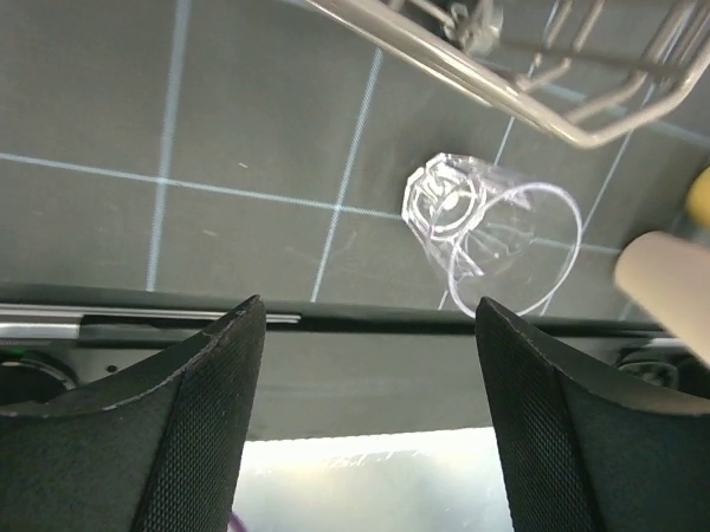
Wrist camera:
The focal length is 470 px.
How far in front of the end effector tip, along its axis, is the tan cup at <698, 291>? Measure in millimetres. Approximately 115 mm
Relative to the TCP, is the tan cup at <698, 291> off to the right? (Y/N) Y
